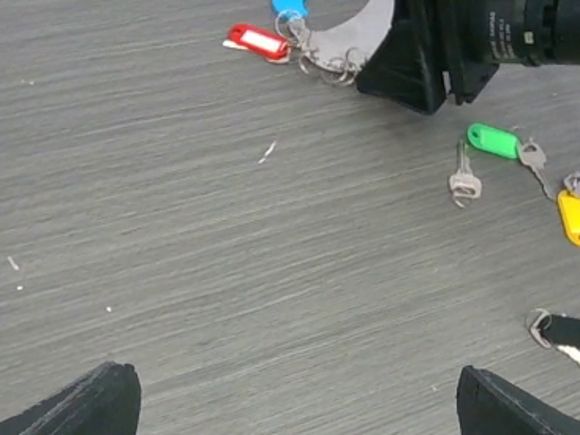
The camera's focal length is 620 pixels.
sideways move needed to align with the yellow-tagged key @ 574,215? 20.3 cm to the right
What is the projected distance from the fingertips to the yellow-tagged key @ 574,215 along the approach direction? 26.0 cm
